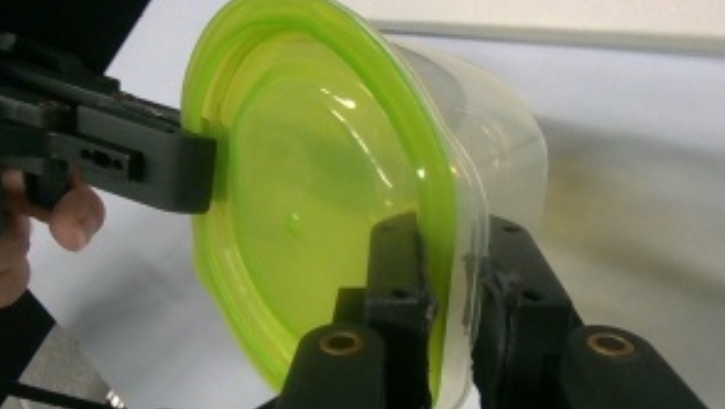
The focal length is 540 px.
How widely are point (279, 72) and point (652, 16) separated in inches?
5.88

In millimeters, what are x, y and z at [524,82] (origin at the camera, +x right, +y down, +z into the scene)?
(71, -53, 234)

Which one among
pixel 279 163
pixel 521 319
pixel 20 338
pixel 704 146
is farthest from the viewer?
pixel 20 338

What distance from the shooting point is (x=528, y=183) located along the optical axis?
0.512 ft

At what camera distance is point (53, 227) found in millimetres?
192

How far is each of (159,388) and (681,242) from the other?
10.33 inches

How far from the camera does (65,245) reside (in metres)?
0.192

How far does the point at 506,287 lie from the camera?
3.05 inches

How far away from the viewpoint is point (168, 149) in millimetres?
150

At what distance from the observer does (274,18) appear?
0.386ft

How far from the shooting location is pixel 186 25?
457 millimetres

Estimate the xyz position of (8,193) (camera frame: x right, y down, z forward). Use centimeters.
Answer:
(-12.8, -0.4, 20.0)

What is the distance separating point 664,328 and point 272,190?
12.9 cm

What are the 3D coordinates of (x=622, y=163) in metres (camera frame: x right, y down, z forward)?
(0.096, -0.015, 0.193)

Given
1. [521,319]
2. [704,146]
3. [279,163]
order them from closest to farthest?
[521,319] → [279,163] → [704,146]

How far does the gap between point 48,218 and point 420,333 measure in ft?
0.571

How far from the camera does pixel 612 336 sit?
7.0 centimetres

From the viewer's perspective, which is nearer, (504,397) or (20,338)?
(504,397)

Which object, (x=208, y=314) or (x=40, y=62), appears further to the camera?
(x=208, y=314)

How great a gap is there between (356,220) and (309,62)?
0.118ft

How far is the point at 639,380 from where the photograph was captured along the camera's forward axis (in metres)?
0.061

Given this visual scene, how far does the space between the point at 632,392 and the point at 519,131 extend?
11.0 cm

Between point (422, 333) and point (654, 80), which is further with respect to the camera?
point (654, 80)
